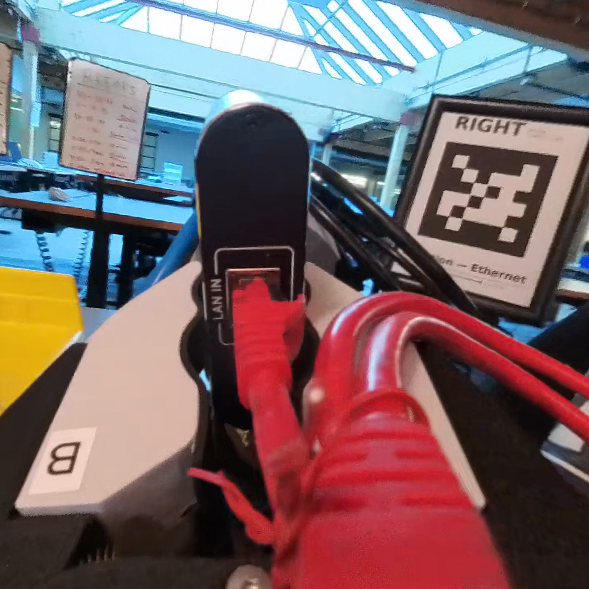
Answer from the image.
How far does the red ethernet plug located at (x=260, y=319) lie from the point of view of this shot in centimetres?
approximately 8.8 centimetres

Calculate the distance from the square code located at (x=499, y=198) to the red ethernet plug located at (x=260, y=319). Answer in centimetres.
approximately 65.5 centimetres

Along the viewing direction, how far away is the square code located at (x=499, y=198) in centimetres?
approximately 65.4 centimetres

Give an estimate of the distance between the point at (x=535, y=34) and the black switch located at (x=252, y=186). Answer in centimetres.
approximately 535.0 centimetres

What's the distance from my viewpoint to the black switch located at (x=252, y=186) in centimetres?
approximately 8.8 centimetres

What depth would a depth sensor at the camera report for the point at (x=67, y=268) in centimetres?
approximately 354.1 centimetres

